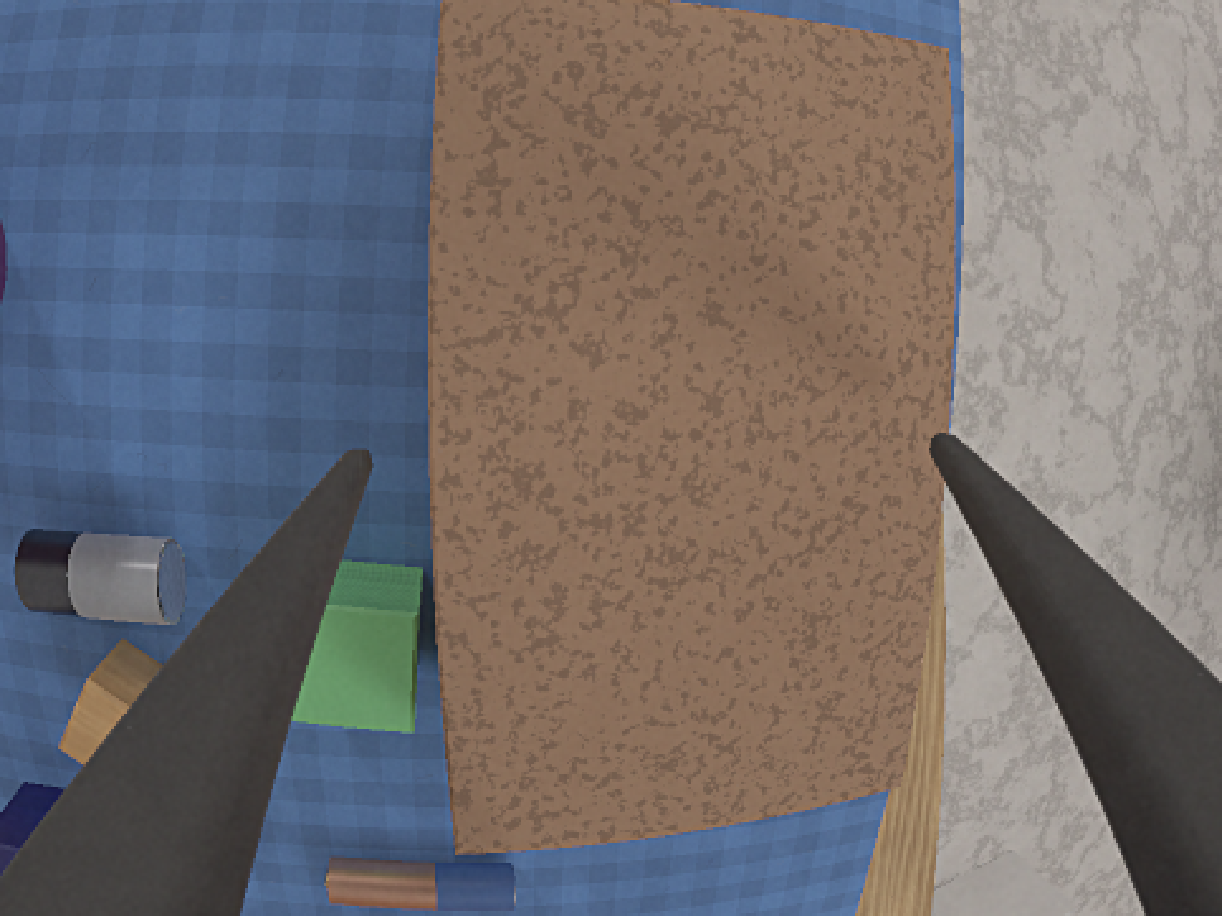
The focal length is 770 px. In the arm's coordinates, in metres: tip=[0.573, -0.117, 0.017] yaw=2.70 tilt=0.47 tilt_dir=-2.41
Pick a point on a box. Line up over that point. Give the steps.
Box: at (681, 408)
Spot straight below the gripper: (654, 453)
Offset right in the picture ≈ 0.006 m
Offset up in the picture ≈ 0.008 m
Picture right, in the arm's axes = (cos(yaw), sin(yaw)) = (cos(2.70), sin(2.70)) = (-0.904, 0.427)
Picture up, in the arm's axes = (-sin(yaw), cos(yaw)) = (-0.427, -0.904)
Move = offset right × picture right + offset up × picture up = 0.006 × (-0.904, 0.427) + 0.008 × (-0.427, -0.904) = (-0.009, -0.005) m
Target = tip + move = (0.573, -0.117) + (-0.009, -0.005) = (0.564, -0.122) m
Length of the move = √((-0.009)² + (-0.005)²) = 0.010 m
Already lined up (within 0.02 m)? 0.010 < 0.02, so yes
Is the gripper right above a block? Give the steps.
Block: at (365, 651)
Spot straight below the gripper: (654, 453)
Offset right in the picture ≈ -0.064 m
Offset up in the picture ≈ -0.060 m
Picture right, in the arm's axes = (cos(yaw), sin(yaw)) = (cos(2.70), sin(2.70)) = (-0.904, 0.427)
Picture up, in the arm's axes = (-sin(yaw), cos(yaw)) = (-0.427, -0.904)
Move = offset right × picture right + offset up × picture up = -0.064 × (-0.904, 0.427) + (-0.060) × (-0.427, -0.904) = (0.083, 0.027) m
Target = tip + move = (0.573, -0.117) + (0.083, 0.027) = (0.656, -0.090) m
Length of the move = √(0.083² + 0.027²) = 0.087 m
Lined up (within 0.02 m)? 0.087 ≥ 0.02, so no
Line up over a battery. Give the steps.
Battery: at (102, 575)
Spot straight below the gripper: (654, 453)
Offset right in the picture ≈ -0.143 m
Offset up in the picture ≈ -0.043 m
Picture right, in the arm's axes = (cos(yaw), sin(yaw)) = (cos(2.70), sin(2.70)) = (-0.904, 0.427)
Picture up, in the arm's axes = (-sin(yaw), cos(yaw)) = (-0.427, -0.904)
Move = offset right × picture right + offset up × picture up = -0.143 × (-0.904, 0.427) + (-0.043) × (-0.427, -0.904) = (0.148, -0.022) m
Target = tip + move = (0.573, -0.117) + (0.148, -0.022) = (0.721, -0.139) m
Length of the move = √(0.148² + (-0.022)²) = 0.150 m
Already lined up (within 0.02 m)? 0.150 ≥ 0.02, so no
